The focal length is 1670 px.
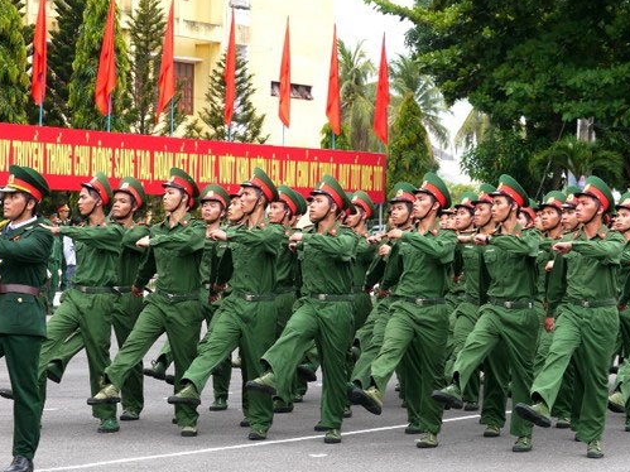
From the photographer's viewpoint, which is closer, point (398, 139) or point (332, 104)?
point (332, 104)

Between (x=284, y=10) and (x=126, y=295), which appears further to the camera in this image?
(x=284, y=10)

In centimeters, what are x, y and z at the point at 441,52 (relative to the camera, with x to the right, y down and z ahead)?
(220, -320, 2904)

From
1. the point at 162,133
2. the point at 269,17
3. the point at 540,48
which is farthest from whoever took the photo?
the point at 269,17

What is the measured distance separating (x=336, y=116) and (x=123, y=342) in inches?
993

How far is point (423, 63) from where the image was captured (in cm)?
2939

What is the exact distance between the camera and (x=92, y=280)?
13781 millimetres

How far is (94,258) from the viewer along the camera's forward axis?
45.3 ft

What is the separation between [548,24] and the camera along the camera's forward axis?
28466mm

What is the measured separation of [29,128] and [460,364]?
771 inches

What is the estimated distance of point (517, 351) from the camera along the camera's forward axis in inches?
516

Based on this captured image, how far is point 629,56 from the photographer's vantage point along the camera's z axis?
91.9 feet

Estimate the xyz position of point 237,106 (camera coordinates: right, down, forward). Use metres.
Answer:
(-2.46, -4.14, 53.41)

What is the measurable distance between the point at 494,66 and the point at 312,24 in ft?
99.9

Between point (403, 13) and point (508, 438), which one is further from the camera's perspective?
point (403, 13)

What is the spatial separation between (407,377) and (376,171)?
27520 millimetres

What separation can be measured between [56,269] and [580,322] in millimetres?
19485

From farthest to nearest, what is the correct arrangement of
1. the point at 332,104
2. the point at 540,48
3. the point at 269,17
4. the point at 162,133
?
the point at 269,17 > the point at 162,133 > the point at 332,104 > the point at 540,48

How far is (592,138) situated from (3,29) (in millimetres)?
14349

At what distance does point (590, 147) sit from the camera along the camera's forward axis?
3589 centimetres

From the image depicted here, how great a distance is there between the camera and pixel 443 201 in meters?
14.0

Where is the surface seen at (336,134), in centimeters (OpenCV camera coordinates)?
(49, -231, 3787)

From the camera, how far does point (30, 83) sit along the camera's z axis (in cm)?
4069
